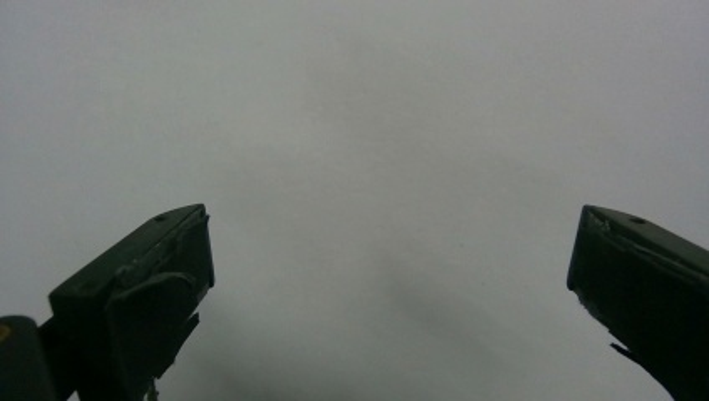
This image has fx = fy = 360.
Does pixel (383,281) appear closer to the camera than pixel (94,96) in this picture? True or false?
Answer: True.
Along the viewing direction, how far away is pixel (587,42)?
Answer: 7.7 inches.
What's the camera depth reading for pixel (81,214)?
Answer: 6.6 inches.
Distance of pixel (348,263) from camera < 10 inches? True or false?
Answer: True.
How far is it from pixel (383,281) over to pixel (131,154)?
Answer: 5.4 inches.
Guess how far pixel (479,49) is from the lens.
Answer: 7.7 inches.
